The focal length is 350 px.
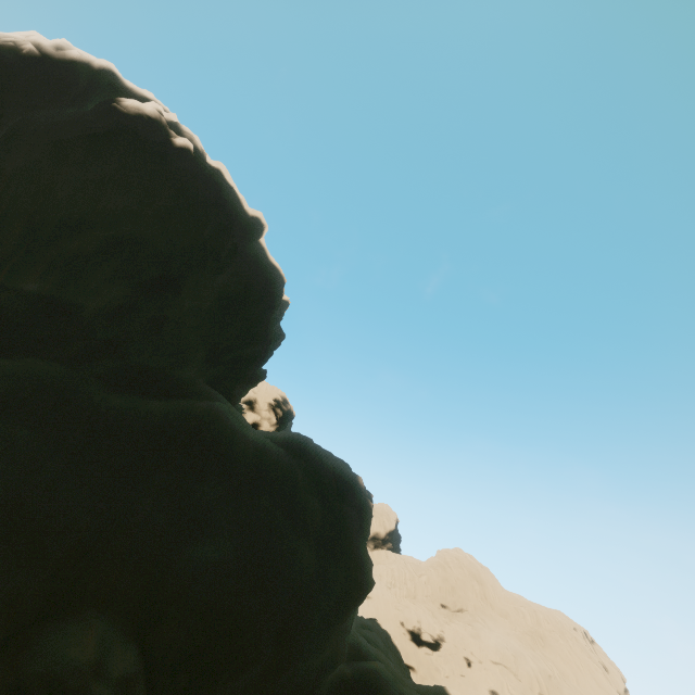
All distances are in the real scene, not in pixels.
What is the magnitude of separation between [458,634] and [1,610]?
222ft

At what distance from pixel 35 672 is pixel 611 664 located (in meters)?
82.8

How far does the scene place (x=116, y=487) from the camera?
19469 mm

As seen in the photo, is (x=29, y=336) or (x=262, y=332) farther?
(x=262, y=332)

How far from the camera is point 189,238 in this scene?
88.2 ft

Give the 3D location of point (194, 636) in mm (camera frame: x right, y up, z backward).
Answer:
(-7169, -13598, -16328)

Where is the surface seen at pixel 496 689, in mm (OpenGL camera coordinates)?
(21713, -49663, -50531)

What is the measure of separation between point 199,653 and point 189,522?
7.23 metres

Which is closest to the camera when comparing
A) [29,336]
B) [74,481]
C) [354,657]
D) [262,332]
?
[74,481]

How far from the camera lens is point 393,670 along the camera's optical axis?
29.2m

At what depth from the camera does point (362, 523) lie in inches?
1070

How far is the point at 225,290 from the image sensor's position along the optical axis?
34750mm

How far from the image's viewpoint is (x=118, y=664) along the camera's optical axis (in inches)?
554

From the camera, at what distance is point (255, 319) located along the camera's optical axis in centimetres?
3762

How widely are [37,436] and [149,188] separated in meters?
16.7

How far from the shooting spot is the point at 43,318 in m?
22.1

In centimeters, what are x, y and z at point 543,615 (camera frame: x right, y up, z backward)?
(3451, -4713, -6119)

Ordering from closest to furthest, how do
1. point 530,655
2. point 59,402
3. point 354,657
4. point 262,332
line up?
point 59,402
point 354,657
point 262,332
point 530,655

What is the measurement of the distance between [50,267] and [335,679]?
35.5m

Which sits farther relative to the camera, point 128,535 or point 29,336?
point 29,336

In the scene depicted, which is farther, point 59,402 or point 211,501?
point 211,501

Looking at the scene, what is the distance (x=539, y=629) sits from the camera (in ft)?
194

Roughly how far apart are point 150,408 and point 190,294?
10.2m
